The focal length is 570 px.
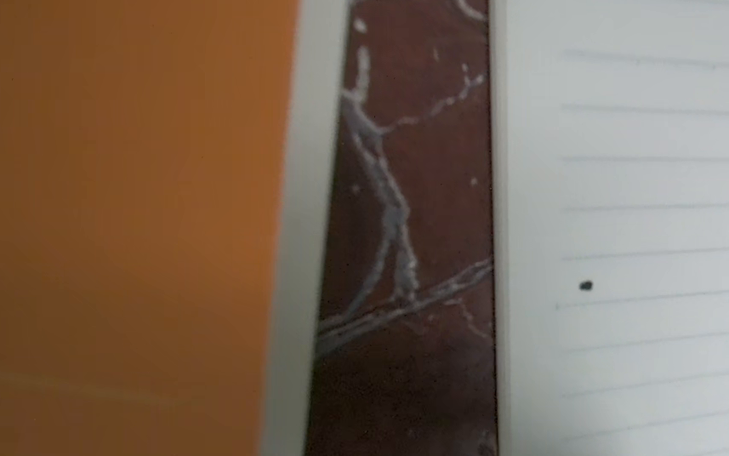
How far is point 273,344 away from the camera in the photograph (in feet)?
0.31

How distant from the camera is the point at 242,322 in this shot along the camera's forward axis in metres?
0.10

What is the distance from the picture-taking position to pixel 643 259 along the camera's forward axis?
0.10 meters

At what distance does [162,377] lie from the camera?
3.72 inches

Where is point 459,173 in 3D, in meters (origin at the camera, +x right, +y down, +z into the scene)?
(0.016, -0.008, 0.096)

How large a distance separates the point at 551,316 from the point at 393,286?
0.03m

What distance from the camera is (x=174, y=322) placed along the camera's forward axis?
0.09m

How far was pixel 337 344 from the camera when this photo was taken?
0.10 m

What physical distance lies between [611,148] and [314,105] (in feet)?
0.16

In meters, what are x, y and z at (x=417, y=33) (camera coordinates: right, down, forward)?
(0.009, -0.028, 0.094)

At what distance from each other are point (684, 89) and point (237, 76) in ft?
0.24

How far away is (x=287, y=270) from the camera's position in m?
0.10

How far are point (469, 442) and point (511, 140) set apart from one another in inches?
1.98

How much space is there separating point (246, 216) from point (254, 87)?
0.057ft

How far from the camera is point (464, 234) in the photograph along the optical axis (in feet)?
0.32

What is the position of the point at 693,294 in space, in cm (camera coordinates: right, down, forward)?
(6.4, 1.2, 9.9)

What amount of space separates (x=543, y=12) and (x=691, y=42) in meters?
0.03

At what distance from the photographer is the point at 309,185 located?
0.09 meters
